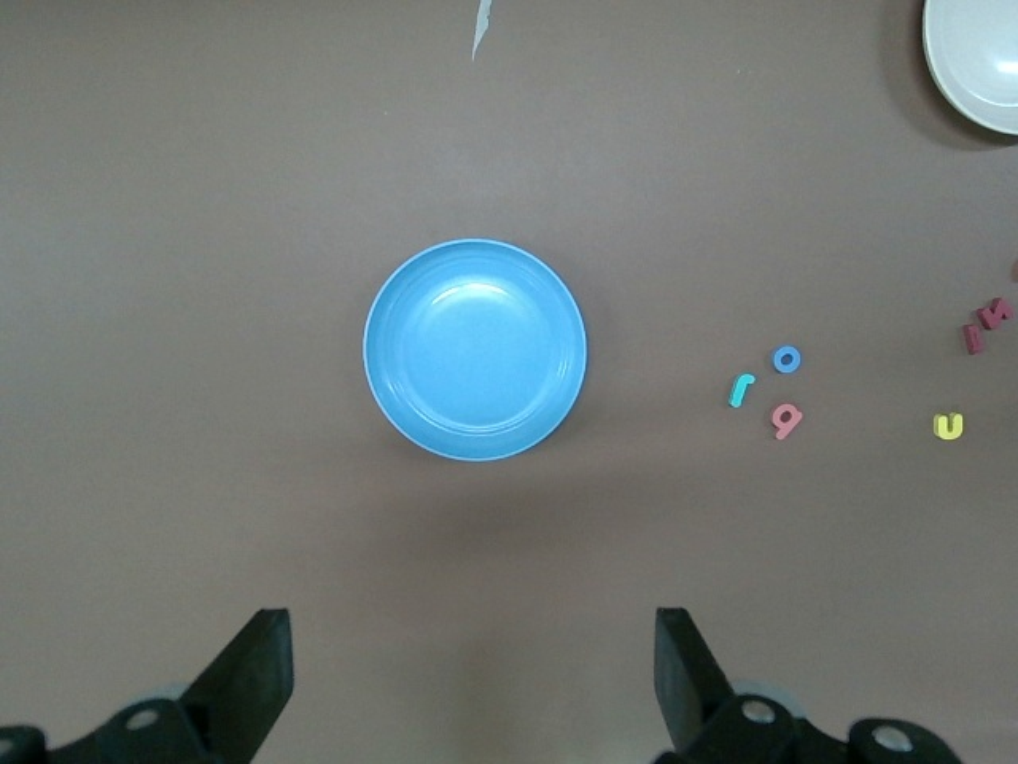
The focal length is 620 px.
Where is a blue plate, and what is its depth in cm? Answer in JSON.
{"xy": [474, 338], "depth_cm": 56.3}
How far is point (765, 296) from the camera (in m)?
0.563
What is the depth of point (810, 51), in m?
0.525
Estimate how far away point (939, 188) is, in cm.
54.6
